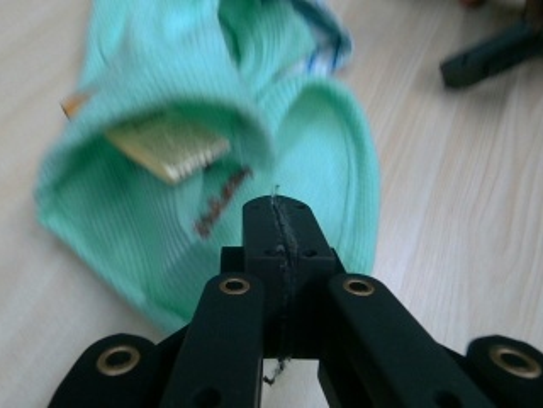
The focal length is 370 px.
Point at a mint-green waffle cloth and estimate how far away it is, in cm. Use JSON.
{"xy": [189, 58], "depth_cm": 12.5}
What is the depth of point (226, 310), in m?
0.065
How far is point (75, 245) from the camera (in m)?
0.133
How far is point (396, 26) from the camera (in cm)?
23.0
